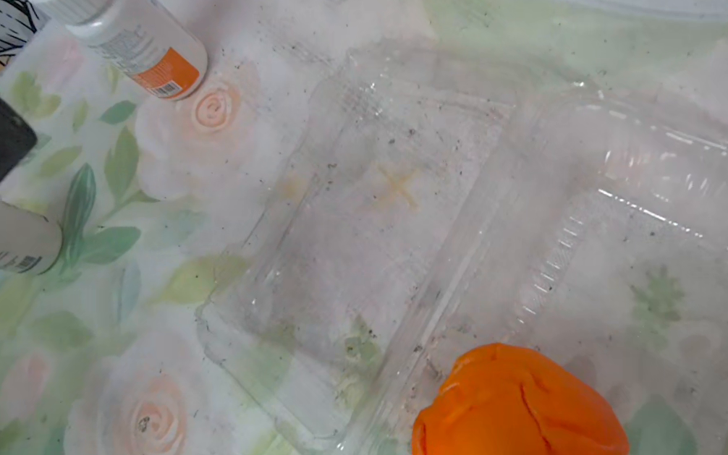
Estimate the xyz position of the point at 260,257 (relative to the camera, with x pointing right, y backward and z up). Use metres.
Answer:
(-0.052, -0.281, -0.016)

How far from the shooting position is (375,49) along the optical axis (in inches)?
11.41

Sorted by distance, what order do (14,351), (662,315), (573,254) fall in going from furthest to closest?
(14,351)
(573,254)
(662,315)

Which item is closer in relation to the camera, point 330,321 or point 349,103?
point 330,321

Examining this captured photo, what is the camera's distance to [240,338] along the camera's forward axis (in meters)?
0.271

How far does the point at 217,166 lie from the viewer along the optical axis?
1.023 feet

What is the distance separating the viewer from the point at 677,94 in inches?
8.26

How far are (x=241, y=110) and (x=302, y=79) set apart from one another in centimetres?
4.2

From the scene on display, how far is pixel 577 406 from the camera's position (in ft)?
0.503

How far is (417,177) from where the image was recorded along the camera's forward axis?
0.255 meters

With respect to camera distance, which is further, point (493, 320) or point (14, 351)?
point (14, 351)

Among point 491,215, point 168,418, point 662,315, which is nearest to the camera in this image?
point 662,315

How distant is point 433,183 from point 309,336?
96 millimetres

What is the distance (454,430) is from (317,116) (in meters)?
0.191

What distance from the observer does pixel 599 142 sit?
0.219m

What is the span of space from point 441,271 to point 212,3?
0.237 metres

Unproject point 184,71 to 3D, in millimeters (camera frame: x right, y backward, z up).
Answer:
(-101, -324, 85)

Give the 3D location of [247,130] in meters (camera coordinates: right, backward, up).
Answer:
(-0.064, -0.310, 0.052)

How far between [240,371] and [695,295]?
22.2 cm

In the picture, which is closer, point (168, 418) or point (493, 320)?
point (493, 320)

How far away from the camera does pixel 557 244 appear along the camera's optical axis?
8.43 inches

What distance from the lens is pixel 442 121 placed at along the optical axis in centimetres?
25.8

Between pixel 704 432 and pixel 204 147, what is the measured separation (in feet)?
0.977
